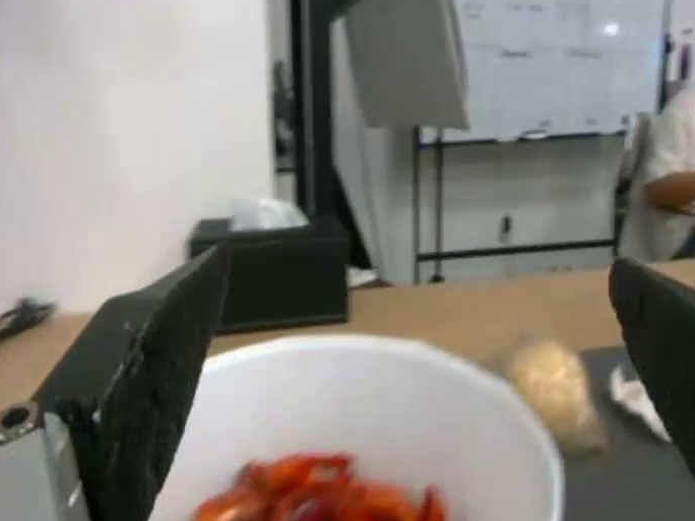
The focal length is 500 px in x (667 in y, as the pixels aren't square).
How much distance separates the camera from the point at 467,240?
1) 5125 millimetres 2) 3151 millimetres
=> 2) 3151 millimetres
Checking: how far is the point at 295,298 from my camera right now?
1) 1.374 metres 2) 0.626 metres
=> 2) 0.626 metres
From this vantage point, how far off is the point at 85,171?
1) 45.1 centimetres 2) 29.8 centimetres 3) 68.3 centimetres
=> 3) 68.3 centimetres
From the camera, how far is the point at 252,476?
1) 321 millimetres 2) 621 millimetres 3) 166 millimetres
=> 1) 321 millimetres
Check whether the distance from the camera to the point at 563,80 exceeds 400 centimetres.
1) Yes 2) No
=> 2) No
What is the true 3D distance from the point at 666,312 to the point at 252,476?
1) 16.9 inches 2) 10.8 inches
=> 2) 10.8 inches
